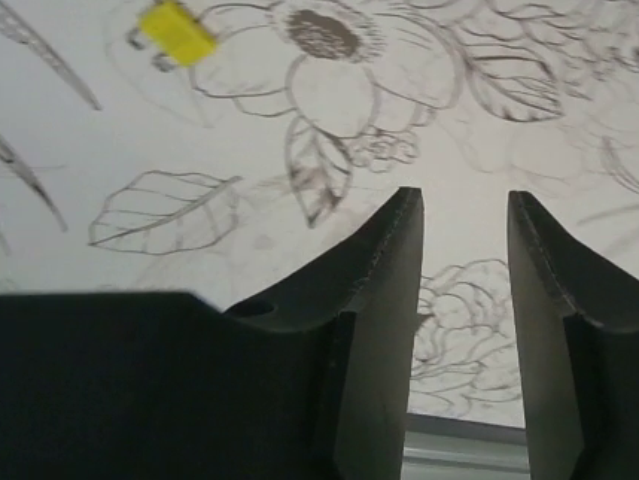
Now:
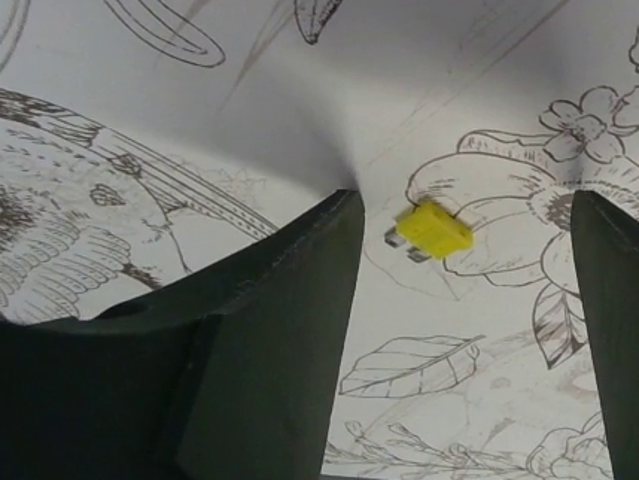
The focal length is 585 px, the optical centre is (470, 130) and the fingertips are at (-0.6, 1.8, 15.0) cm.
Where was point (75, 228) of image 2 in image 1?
out of view
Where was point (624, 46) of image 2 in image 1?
out of view
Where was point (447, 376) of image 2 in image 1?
[207, 229]
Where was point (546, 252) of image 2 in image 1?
[293, 77]
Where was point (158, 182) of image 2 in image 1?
out of view
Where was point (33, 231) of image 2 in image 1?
out of view
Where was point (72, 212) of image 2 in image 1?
out of view
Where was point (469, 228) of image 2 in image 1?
[214, 38]
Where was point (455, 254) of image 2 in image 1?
[201, 67]
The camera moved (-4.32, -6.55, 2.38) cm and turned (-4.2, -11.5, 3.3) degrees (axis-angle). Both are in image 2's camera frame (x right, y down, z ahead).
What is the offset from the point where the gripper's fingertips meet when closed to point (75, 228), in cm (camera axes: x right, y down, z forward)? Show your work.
Match in image 1: out of view, so can't triangulate
Depth ≈ 15.0 cm
Right of the camera ≈ -10.3 cm
Down from the camera ≈ 2.6 cm
From the fingertips = (right, down, depth) − fingertips = (-10.3, 2.6, 15.0) − (-0.6, 1.8, 15.0) = (-9.7, 0.8, 0.0) cm
Between the fingers? no
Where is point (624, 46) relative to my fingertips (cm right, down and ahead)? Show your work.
Match in image 1: out of view, so can't triangulate
Depth ≈ 13.0 cm
Right of the camera = (x − centre x) × depth / focal length = (624 − 470) × 13.0 / 585 = 3.4 cm
Down from the camera = (y − centre y) × depth / focal length = (46 − 130) × 13.0 / 585 = -1.9 cm
From the fingertips = (right, down, depth) − fingertips = (3.4, -1.9, 13.0) − (-0.6, 1.8, 15.0) = (4.0, -3.7, -2.0) cm
Between the fingers? no
